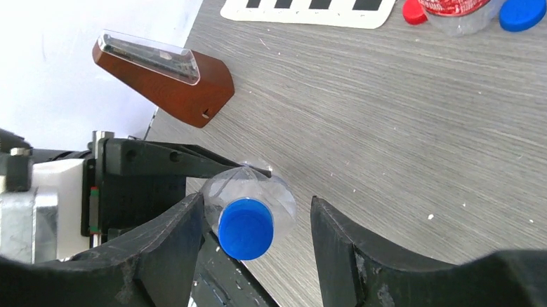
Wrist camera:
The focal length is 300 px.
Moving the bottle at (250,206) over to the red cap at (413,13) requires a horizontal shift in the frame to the right.
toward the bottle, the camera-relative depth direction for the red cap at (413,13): closer
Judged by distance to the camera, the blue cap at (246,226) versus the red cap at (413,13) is closer.
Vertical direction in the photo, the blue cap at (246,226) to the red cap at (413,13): up.
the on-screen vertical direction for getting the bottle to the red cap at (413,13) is up
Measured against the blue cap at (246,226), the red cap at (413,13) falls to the right in the image.
